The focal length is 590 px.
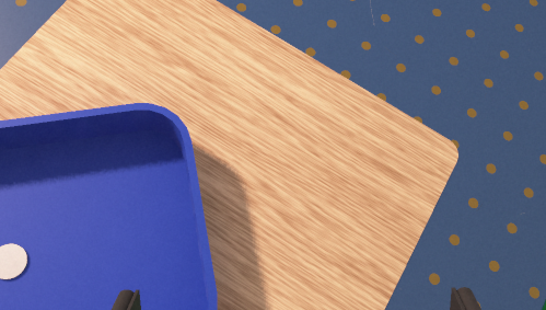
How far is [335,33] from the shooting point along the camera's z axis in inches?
21.14

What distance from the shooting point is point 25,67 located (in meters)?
0.49

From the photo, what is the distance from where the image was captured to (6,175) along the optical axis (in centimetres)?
45.4

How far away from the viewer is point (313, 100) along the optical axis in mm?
511

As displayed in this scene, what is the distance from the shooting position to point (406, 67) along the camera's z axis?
534mm

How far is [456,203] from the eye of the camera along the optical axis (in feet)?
1.63

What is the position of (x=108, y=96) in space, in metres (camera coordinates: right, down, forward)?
(-0.134, -0.048, 0.488)

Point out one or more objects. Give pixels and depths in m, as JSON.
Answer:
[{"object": "coin", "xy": [8, 261], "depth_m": 0.432}, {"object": "tray", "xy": [32, 195], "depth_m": 0.451}]

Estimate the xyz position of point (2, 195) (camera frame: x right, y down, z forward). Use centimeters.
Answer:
(-20.0, 2.9, 44.9)

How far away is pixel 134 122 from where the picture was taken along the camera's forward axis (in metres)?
0.46

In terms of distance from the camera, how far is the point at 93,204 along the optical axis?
1.492 ft
